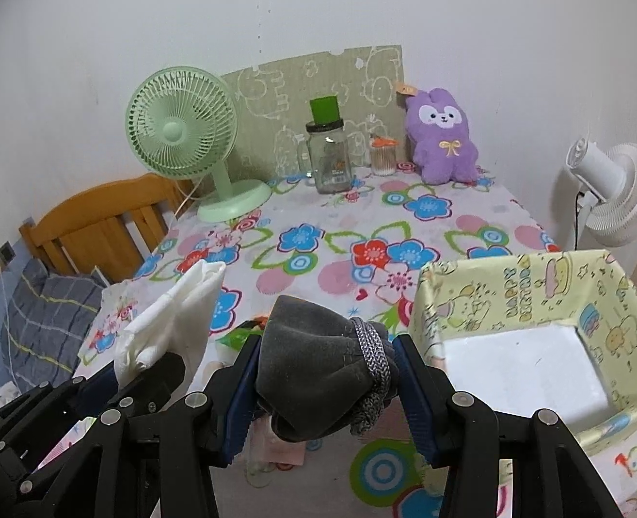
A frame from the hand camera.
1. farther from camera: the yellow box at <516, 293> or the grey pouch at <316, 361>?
yellow box
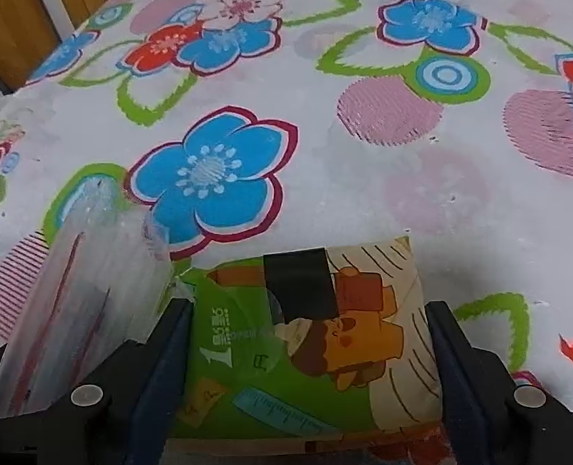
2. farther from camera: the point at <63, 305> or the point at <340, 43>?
point at <340, 43>
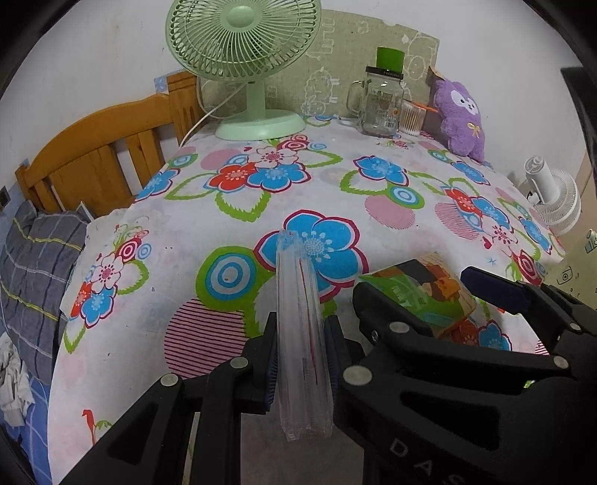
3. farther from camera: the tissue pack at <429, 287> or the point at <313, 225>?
point at <313, 225>
